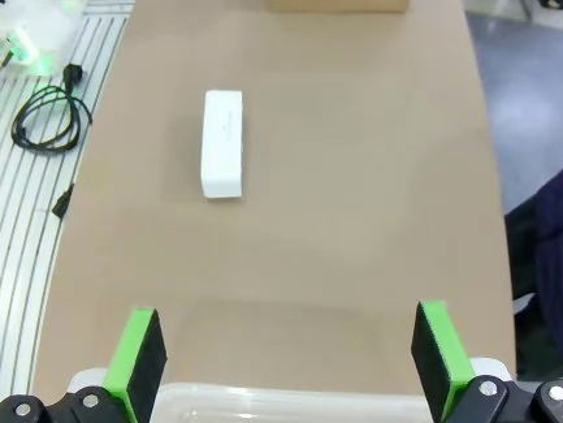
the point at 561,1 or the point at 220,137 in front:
The point at 220,137.
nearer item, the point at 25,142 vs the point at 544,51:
The point at 25,142.
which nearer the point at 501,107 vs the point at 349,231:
The point at 349,231.
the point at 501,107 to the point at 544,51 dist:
51 centimetres.
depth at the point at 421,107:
68 centimetres.
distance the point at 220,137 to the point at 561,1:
240 centimetres.
